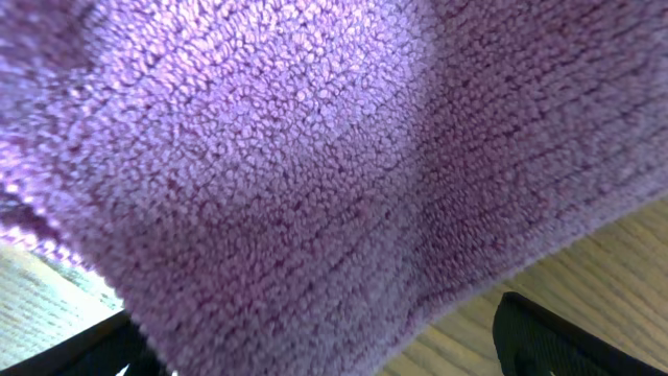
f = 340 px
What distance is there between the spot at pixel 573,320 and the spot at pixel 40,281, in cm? 22.6
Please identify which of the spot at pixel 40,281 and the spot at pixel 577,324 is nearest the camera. spot at pixel 40,281
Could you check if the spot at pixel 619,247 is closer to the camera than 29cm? yes
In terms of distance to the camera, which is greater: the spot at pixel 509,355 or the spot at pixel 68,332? spot at pixel 68,332
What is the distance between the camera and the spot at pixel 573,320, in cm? 15.2
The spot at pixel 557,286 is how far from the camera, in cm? 14.8
